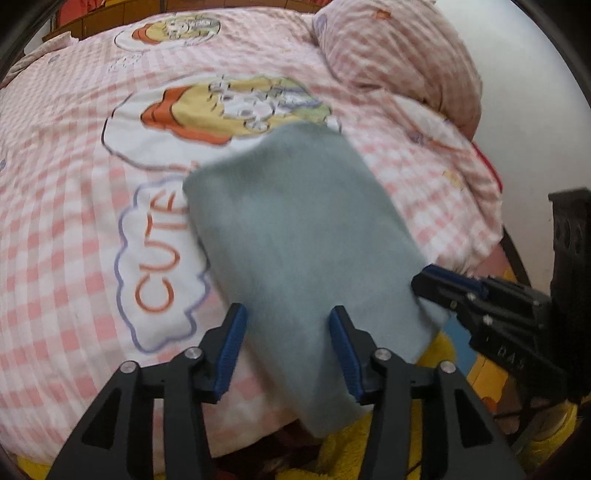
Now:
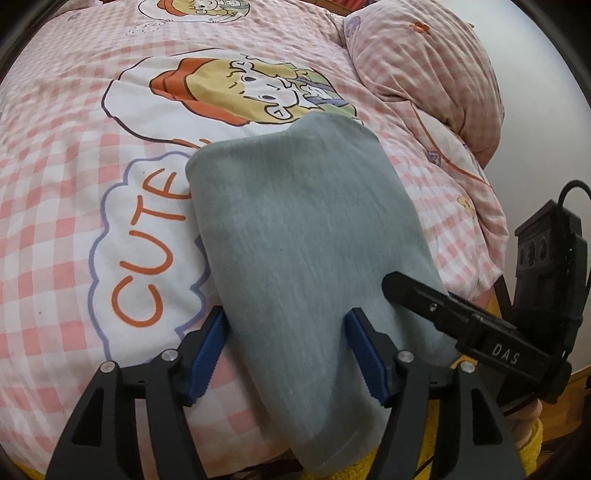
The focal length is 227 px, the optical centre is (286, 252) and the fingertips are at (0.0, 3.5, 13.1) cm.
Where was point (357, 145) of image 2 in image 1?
[324, 145]
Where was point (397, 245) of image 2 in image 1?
[373, 228]
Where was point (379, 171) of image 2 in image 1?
[347, 165]
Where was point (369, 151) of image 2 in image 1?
[336, 149]
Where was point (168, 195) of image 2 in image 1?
[172, 210]
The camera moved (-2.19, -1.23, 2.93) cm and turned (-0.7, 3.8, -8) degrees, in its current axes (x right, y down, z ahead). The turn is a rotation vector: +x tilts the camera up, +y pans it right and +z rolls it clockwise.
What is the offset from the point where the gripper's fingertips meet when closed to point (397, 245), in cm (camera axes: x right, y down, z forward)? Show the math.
In image 1: (373, 228)
Lens distortion: too large to triangulate
Depth by eye ≈ 14.4 cm
Right of the camera ≈ 7.7 cm
Down from the camera ≈ -0.5 cm
From the fingertips = (right, down, depth) - fingertips = (7.7, -0.5, 14.4) - (0.0, 3.5, 13.1) = (7.7, -4.0, 1.3) cm
Is that point where the fingertips would close? no
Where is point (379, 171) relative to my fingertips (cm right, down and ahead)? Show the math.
In image 1: (347, 165)
Lens distortion: too large to triangulate
Depth by eye ≈ 15.5 cm
Right of the camera ≈ 7.1 cm
Down from the camera ≈ -6.2 cm
From the fingertips = (right, down, depth) - fingertips = (7.1, -6.2, 15.5) - (0.0, 3.5, 13.1) = (7.1, -9.7, 2.4) cm
Is that point where the fingertips would close? no
